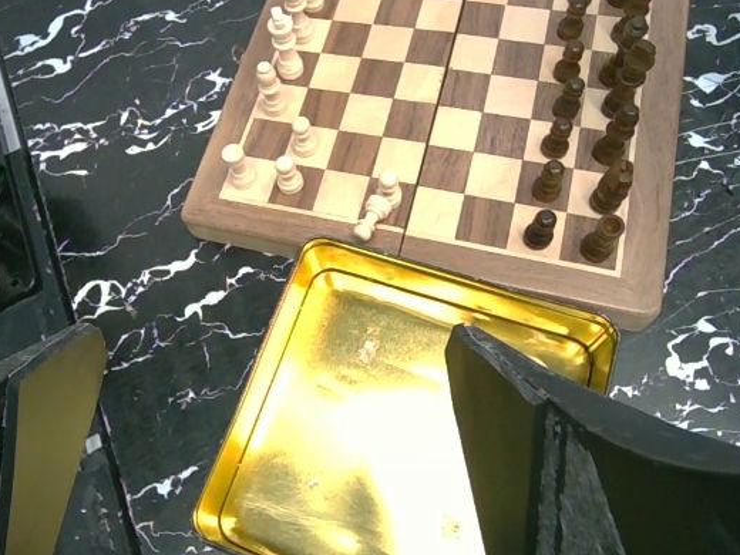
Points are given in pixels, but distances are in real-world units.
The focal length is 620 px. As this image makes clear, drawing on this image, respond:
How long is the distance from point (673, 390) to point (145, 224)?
341mm

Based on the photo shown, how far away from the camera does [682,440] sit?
0.272 feet

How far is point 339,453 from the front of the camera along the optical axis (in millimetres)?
348

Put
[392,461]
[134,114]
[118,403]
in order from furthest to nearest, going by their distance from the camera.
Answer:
[134,114]
[118,403]
[392,461]

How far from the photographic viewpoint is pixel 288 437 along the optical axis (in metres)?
0.352

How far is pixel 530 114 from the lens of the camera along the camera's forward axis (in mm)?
399

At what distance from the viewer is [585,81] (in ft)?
1.233

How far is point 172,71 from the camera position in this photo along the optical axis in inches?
18.31

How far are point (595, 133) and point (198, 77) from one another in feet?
0.938

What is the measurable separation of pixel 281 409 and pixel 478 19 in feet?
0.962

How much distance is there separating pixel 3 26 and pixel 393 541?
516mm

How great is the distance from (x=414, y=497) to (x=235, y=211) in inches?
7.86

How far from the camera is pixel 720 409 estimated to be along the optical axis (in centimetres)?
35.1

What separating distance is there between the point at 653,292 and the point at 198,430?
0.881ft

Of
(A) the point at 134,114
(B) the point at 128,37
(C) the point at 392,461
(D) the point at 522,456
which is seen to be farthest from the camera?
(B) the point at 128,37

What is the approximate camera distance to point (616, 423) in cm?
9.0

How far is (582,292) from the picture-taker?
0.353 m

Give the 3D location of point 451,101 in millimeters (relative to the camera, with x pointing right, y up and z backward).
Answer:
(52, 114, -406)

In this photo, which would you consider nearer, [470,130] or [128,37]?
[470,130]

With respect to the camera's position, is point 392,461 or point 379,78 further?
point 379,78

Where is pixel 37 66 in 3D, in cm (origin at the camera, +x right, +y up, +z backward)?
(-27.4, 17.5, -47.8)

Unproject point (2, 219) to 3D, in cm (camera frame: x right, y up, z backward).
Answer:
(-26.5, 4.1, -41.6)

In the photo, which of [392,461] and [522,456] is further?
[392,461]
